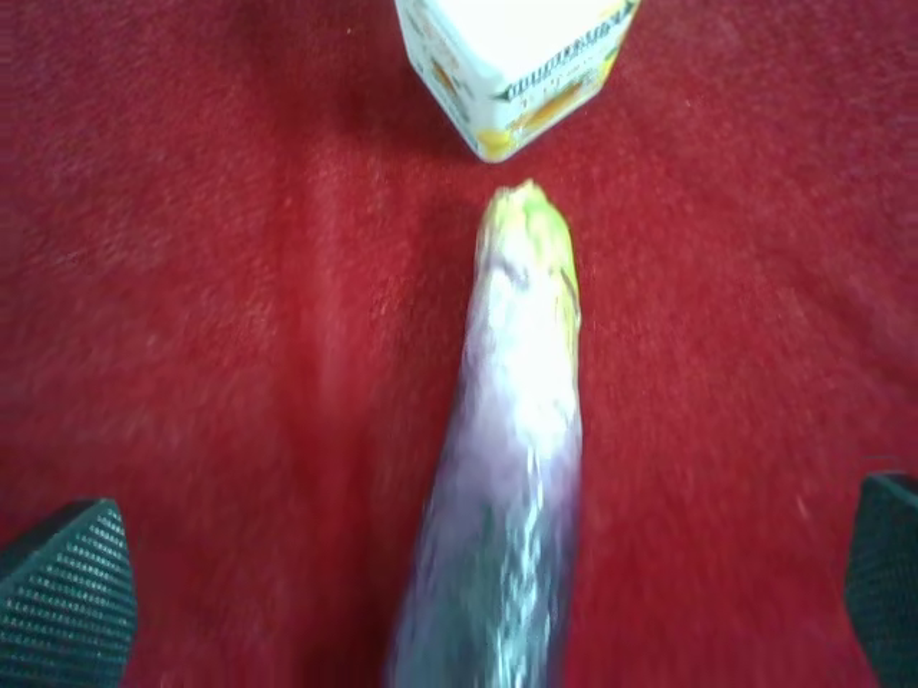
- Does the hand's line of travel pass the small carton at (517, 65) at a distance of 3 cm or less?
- no
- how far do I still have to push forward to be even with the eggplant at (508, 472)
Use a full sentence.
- The approach depth from the fingertips to the eggplant at (508, 472) is about 0.075 m.
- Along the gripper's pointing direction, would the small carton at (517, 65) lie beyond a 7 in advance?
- no
